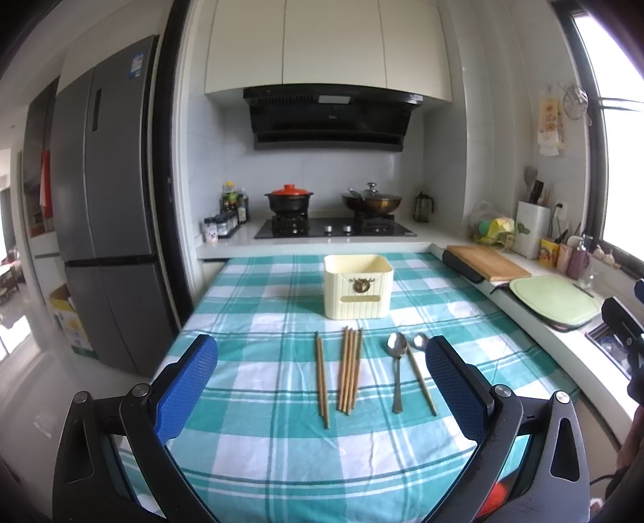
Question: Which side should I shove the grey fridge at (117, 167) from, right or left, so it slides out of the frame across the closer side edge?
Answer: right

Question: To move the wooden board at (495, 267) toward the middle of the image, do I slide it left or right?
Answer: left

